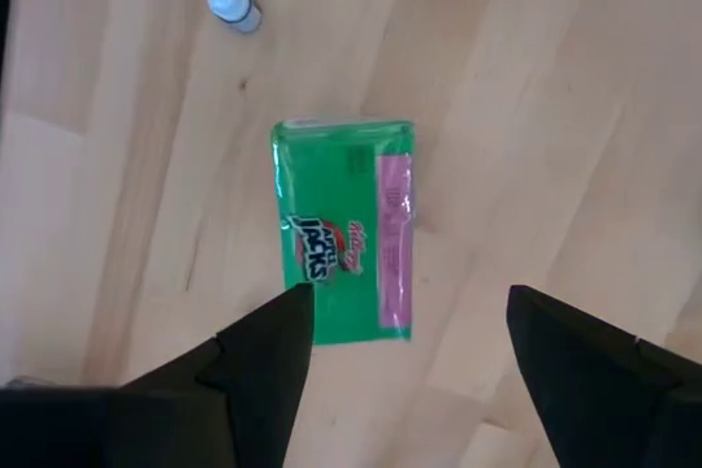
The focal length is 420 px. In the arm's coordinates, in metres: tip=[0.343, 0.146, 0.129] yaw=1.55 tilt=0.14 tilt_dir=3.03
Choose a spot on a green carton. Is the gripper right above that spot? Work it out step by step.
Green carton: at (346, 233)
Going straight down, the gripper lands at: (409, 275)
Offset right in the image ≈ -0.019 m
Offset up in the image ≈ 0.015 m
Image right, in the arm's axes = (cos(yaw), sin(yaw)) = (cos(1.55), sin(1.55)) = (0.021, 1.000)
Image up, in the arm's axes = (-sin(yaw), cos(yaw)) = (-1.000, 0.021)
Move = offset right · image right + offset up · image up = -0.019 · (0.021, 1.000) + 0.015 · (-1.000, 0.021) = (-0.015, -0.019) m
Target = tip + move = (0.343, 0.146) + (-0.015, -0.019) = (0.328, 0.127) m
Distance to move = √((-0.015)² + (-0.019)²) = 0.024 m
Lined up (within 0.02 m)? 0.024 ≥ 0.02, so no
